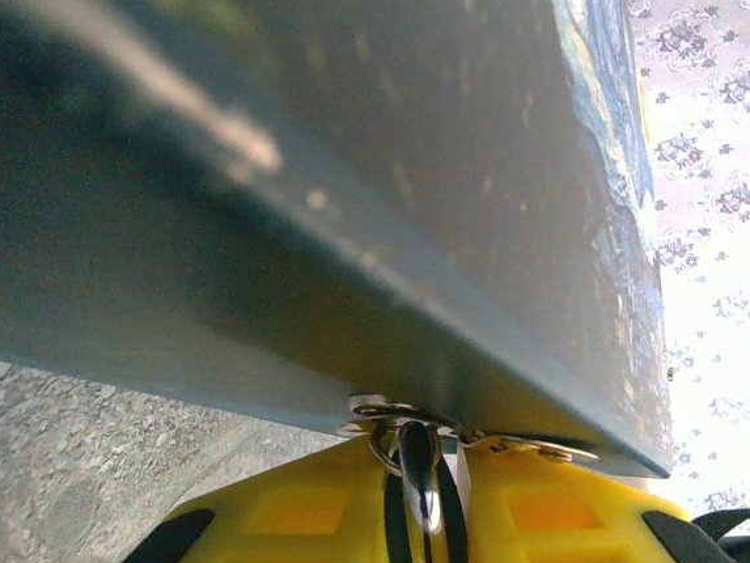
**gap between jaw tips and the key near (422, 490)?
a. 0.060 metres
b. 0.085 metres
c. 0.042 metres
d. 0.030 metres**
d

